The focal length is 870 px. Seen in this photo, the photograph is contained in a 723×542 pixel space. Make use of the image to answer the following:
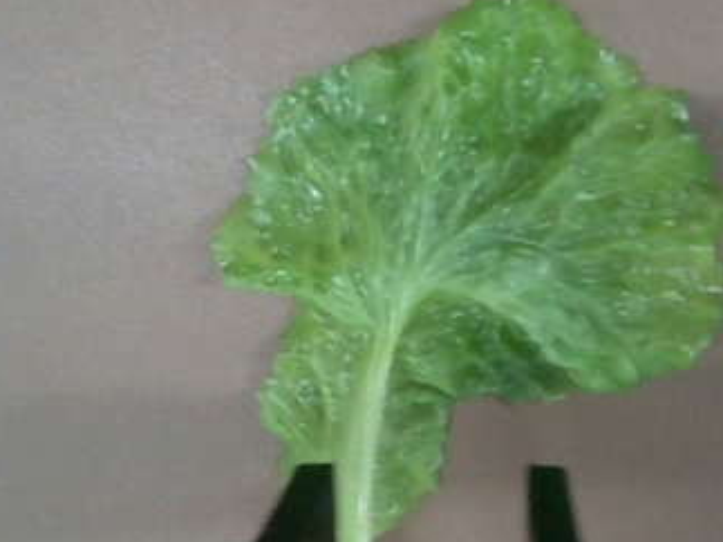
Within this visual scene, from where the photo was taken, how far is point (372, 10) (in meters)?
0.24

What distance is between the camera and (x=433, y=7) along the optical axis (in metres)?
0.23

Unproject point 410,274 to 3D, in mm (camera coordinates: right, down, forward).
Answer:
(13, 1, 229)

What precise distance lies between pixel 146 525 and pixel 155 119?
0.12 m

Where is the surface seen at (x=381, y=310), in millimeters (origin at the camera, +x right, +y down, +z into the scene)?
(6, 10, 233)

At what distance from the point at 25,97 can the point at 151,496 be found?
0.386 feet

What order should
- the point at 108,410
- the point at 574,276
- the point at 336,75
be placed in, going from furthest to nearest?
1. the point at 108,410
2. the point at 336,75
3. the point at 574,276

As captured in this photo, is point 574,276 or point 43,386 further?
point 43,386

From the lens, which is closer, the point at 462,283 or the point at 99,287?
the point at 462,283

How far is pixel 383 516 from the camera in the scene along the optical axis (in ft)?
0.81

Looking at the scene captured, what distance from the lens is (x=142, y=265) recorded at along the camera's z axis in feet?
0.83

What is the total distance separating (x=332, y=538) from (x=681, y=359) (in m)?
0.10

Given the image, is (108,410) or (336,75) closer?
(336,75)

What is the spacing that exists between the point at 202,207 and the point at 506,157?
0.09 meters

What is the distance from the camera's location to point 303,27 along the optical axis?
239mm

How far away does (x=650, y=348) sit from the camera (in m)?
0.21

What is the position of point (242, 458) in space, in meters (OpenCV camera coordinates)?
(-0.033, 0.053, 0.259)

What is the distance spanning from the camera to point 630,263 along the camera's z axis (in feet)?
0.71

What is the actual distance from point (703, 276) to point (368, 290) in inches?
3.47

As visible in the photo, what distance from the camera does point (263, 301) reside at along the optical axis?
0.25 metres

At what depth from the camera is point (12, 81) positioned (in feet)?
0.82

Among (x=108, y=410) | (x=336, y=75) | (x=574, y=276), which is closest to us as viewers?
(x=574, y=276)

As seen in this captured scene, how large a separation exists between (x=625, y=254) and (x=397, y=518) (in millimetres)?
99
